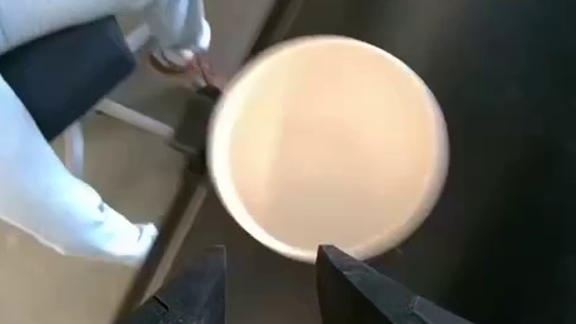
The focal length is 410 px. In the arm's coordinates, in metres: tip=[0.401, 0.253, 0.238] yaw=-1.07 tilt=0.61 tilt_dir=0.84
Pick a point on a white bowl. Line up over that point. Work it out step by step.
White bowl: at (330, 144)
Where the gripper would land: (320, 284)
Offset right in the picture ≈ 0.013 m
Offset up in the picture ≈ 0.107 m
Picture right, in the arm's axes = (cos(yaw), sin(yaw)) = (cos(-1.07), sin(-1.07)) = (0.480, -0.877)
Picture up, in the arm's axes = (-sin(yaw), cos(yaw)) = (0.877, 0.480)
Move = offset right · picture right + offset up · picture up = 0.013 · (0.480, -0.877) + 0.107 · (0.877, 0.480) = (0.100, 0.040) m
New position = tip + move = (0.401, 0.253) + (0.100, 0.040) = (0.501, 0.293) m
Length of the move = √(0.100² + 0.040²) = 0.108 m
Already lined up (within 0.02 m)? 0.108 ≥ 0.02, so no
